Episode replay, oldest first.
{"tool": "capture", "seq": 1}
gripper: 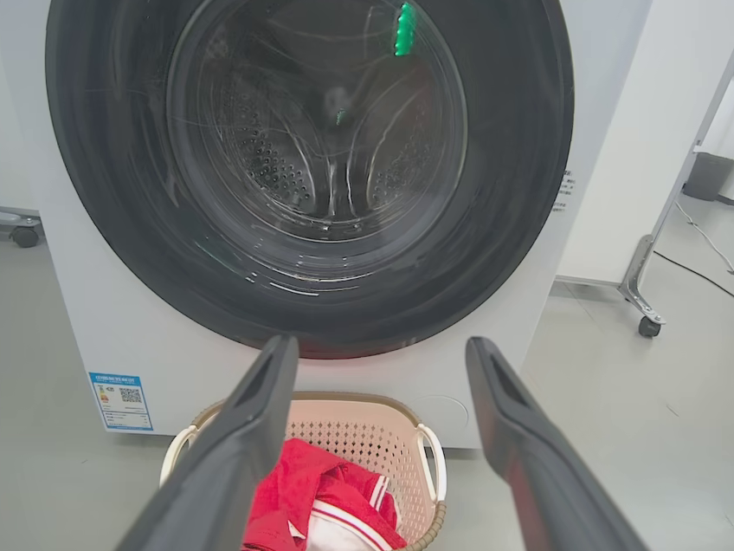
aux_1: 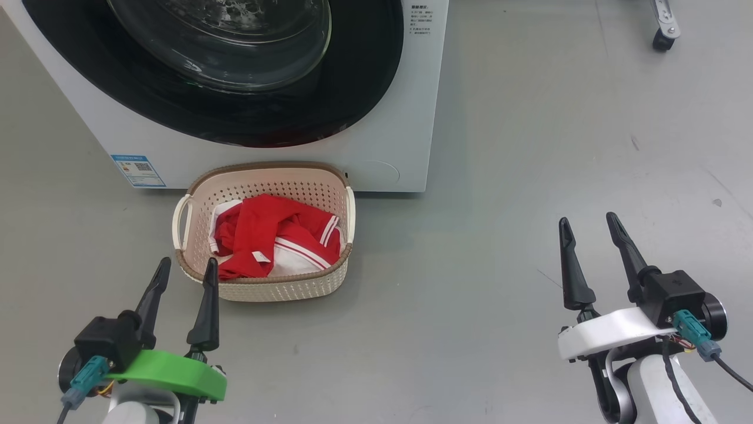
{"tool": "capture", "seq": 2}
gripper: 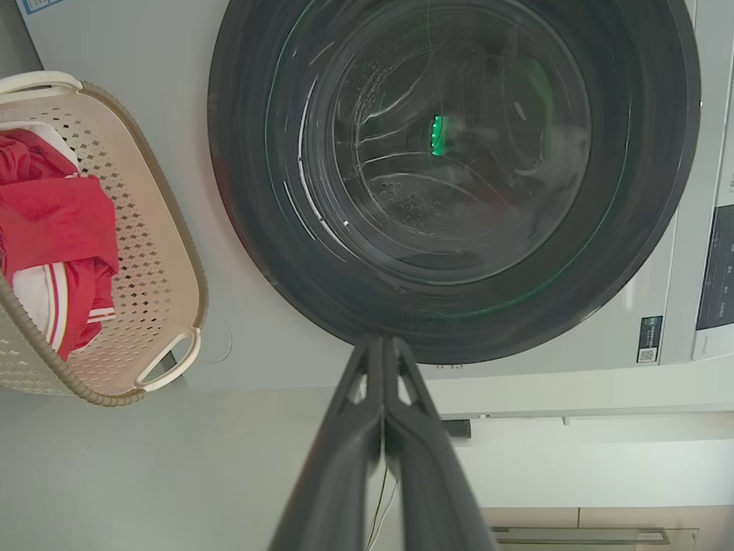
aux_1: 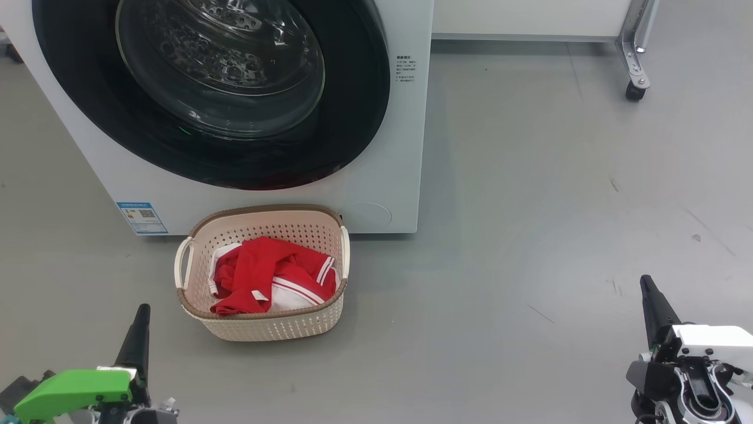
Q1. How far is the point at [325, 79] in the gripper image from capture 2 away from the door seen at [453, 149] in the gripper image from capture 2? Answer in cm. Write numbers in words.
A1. Sixteen centimetres.

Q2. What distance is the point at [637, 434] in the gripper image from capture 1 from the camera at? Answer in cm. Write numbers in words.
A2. Seventy centimetres.

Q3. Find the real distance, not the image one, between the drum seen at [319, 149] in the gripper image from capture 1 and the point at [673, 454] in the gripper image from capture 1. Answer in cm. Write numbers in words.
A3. Seventy-five centimetres.

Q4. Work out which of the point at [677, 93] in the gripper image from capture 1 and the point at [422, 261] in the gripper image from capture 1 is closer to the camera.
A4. The point at [422, 261] in the gripper image from capture 1.

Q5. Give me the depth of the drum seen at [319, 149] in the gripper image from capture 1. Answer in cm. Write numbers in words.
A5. Forty-nine centimetres.

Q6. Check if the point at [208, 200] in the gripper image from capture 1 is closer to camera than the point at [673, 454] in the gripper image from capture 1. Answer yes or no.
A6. Yes.

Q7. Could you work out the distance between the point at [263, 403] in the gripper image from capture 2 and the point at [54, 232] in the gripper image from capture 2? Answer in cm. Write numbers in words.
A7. Fifty-eight centimetres.

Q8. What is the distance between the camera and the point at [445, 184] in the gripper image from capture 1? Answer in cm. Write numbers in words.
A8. Forty-six centimetres.

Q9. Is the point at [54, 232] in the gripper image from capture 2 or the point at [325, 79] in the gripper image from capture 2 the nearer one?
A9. The point at [54, 232] in the gripper image from capture 2.

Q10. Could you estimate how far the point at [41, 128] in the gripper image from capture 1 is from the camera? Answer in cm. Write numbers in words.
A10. Forty-five centimetres.

